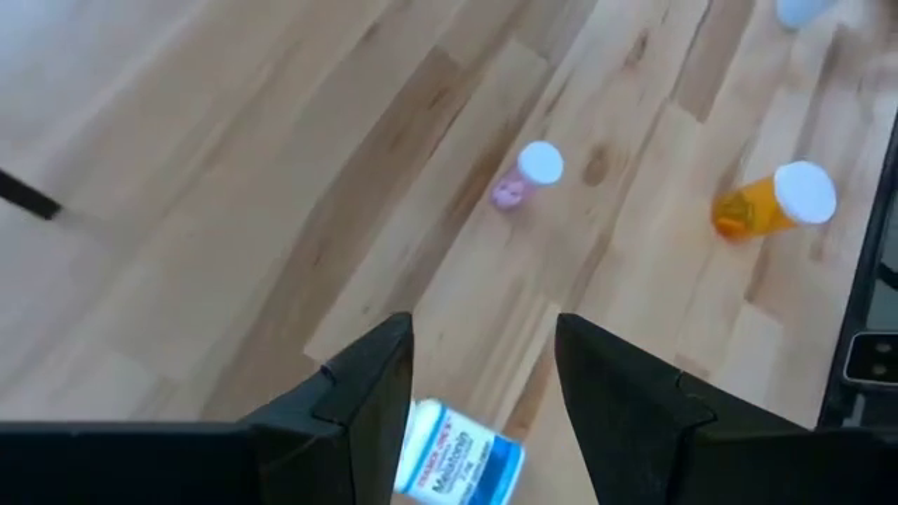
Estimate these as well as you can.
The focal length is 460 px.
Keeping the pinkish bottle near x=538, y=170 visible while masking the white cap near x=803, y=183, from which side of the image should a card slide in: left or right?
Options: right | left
right
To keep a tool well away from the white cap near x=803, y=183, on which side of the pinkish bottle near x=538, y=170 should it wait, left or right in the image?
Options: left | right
left
